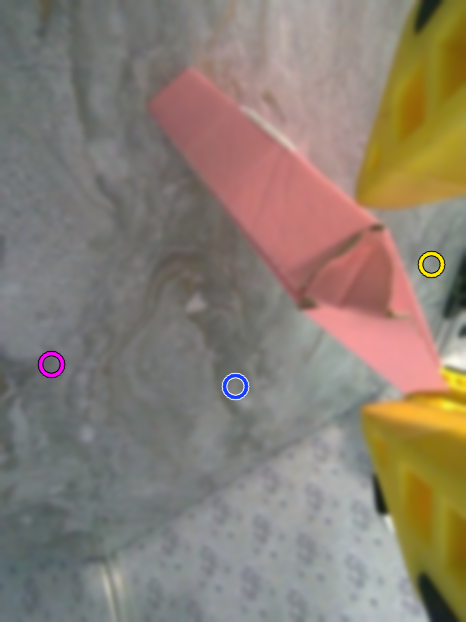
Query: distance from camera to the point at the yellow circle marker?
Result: About 43.8 cm.
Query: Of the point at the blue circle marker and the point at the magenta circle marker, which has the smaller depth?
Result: Going with the point at the magenta circle marker.
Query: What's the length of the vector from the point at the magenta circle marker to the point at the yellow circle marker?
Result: They're about 40.8 cm apart.
